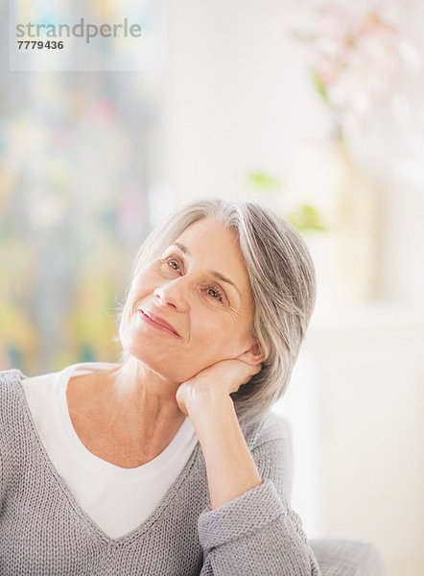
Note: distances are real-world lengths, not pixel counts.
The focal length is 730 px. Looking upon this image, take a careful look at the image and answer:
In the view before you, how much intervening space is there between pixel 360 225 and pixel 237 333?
1.36m

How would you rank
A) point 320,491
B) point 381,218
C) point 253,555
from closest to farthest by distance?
point 253,555 < point 320,491 < point 381,218

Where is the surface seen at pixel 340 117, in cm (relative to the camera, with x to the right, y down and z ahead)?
(47, -63, 268)

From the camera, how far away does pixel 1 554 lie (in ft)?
4.23

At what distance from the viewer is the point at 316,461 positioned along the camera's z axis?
2.35 metres

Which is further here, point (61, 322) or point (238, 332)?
point (61, 322)

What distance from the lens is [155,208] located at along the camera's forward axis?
9.86 feet

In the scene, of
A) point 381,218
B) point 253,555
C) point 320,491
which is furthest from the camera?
point 381,218

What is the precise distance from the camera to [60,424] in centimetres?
136

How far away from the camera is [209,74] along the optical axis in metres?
2.99

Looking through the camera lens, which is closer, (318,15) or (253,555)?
(253,555)

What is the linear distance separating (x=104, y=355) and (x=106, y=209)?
592 millimetres

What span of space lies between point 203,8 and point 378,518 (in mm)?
2064

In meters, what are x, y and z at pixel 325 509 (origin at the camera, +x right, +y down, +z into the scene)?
(0.36, 0.71, 2.32)

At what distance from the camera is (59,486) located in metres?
1.32

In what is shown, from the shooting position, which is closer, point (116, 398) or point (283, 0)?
point (116, 398)

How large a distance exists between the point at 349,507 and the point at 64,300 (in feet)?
4.41

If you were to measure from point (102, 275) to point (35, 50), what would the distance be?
2.95 ft

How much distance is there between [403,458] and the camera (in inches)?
94.7

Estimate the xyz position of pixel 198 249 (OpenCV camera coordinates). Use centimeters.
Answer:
(-3, -8, 142)

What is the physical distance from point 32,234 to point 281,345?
5.37 ft

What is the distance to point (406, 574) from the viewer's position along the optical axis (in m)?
2.44

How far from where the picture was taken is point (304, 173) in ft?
8.70
